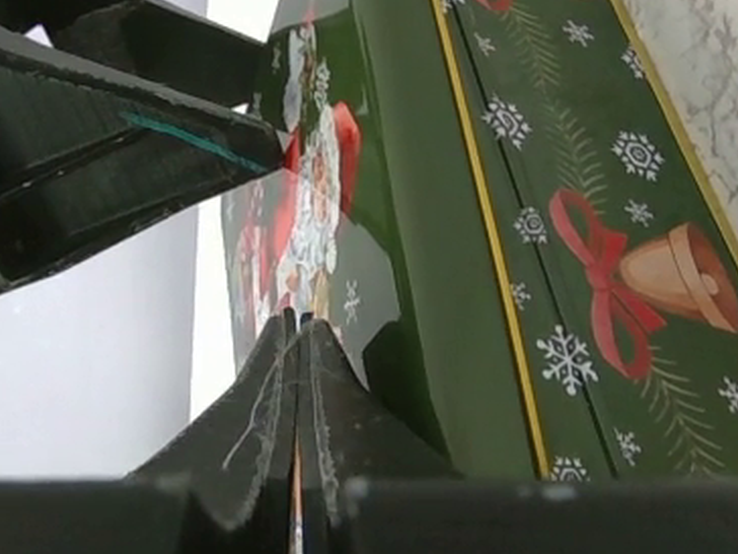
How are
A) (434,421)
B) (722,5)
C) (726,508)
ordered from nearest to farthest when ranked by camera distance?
(726,508) → (434,421) → (722,5)

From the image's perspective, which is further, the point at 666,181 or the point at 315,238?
the point at 315,238

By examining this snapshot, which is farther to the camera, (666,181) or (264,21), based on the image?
(264,21)

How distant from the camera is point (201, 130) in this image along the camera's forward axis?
7.93 inches

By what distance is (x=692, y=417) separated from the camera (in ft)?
0.428

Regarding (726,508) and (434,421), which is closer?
(726,508)

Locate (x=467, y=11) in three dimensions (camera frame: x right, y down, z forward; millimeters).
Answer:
(20, -55, 161)

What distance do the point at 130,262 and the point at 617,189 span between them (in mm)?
712

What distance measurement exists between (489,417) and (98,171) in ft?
0.428

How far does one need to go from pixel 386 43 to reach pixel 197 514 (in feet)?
0.417

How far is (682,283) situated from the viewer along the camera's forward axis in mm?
143

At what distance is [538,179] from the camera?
14.5 cm

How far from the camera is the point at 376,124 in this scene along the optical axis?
148mm

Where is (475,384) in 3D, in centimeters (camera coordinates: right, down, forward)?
(1.6, 1.6, 12.3)

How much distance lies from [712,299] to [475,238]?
4.4cm

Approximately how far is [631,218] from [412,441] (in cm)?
7.7

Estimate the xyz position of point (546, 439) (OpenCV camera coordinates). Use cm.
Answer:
(2.6, 2.4, 12.1)

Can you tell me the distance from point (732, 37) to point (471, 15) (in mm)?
50

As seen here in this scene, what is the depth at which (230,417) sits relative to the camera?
3.76 inches

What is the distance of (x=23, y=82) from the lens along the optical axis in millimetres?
190

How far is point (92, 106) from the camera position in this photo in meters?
0.195

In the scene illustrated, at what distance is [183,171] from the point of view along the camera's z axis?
0.677ft

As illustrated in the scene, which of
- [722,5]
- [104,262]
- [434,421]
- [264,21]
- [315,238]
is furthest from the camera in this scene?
[104,262]
